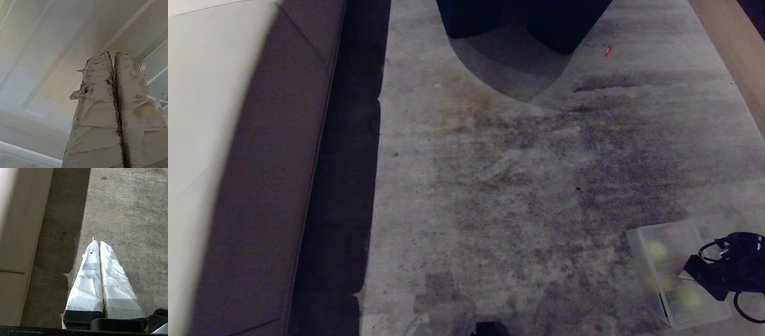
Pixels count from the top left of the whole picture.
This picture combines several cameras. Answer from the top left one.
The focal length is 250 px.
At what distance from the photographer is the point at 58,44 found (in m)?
0.211

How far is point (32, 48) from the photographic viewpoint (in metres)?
0.207

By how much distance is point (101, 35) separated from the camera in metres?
0.212

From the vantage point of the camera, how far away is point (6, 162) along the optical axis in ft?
1.098
